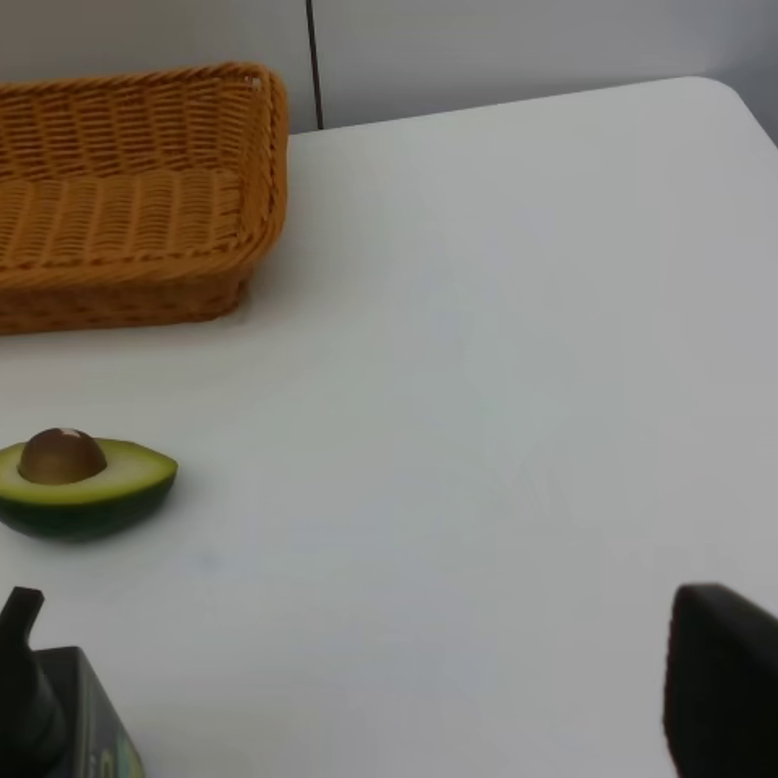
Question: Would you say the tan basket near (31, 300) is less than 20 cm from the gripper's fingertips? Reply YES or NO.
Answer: NO

